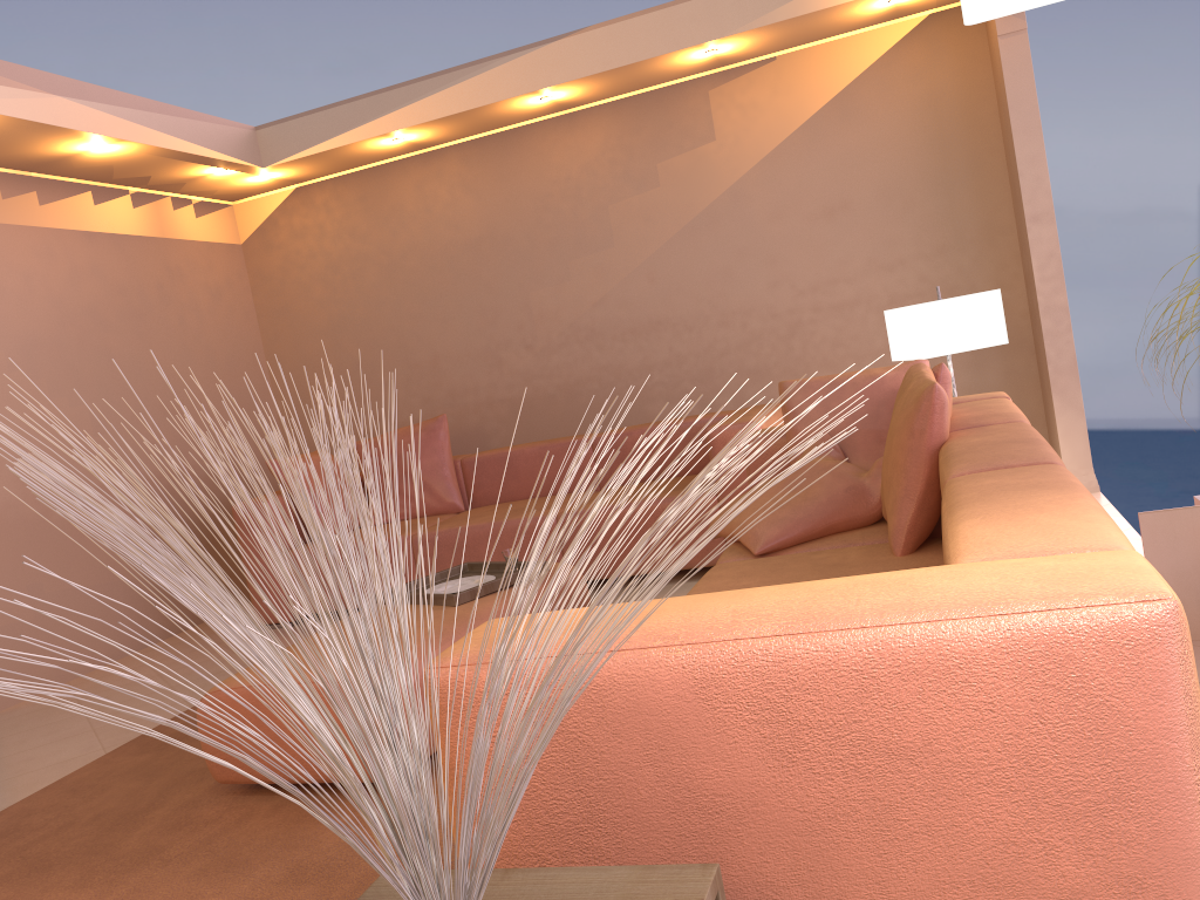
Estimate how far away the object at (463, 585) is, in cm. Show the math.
Endpoints: (433, 593), (494, 575)
Physical size ≈ 21.6 cm
Size in pixels = √((494 − 433)² + (593 − 575)²) = 64 px
Focal length ≈ 1040 px
Depth = focal length × physical size / size in pixels = 1040 × 21.6 / 64 = 351.0 cm
